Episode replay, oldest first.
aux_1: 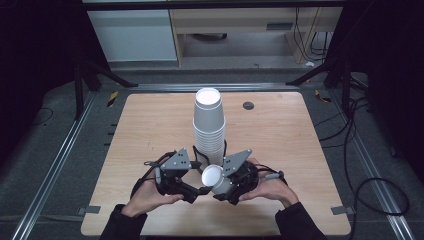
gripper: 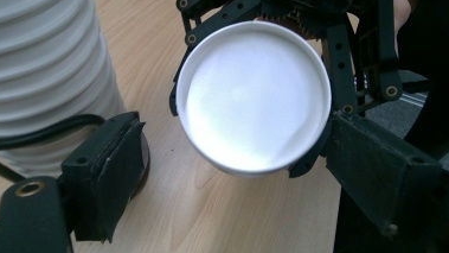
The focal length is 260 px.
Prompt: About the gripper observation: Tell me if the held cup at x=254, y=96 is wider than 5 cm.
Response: Yes.

